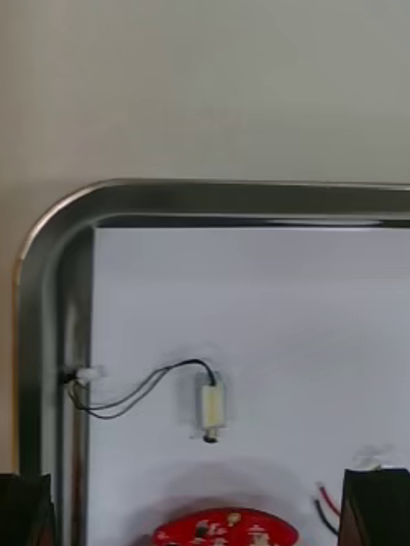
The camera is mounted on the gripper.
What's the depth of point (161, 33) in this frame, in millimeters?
239 mm, roughly.

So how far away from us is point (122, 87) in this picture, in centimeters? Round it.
I'd say 24 cm.

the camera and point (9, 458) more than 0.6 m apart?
No

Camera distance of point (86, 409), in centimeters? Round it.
Its depth is about 27 cm.

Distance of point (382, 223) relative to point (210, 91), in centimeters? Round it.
9 cm

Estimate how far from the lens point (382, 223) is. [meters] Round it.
Looks like 0.28 m.

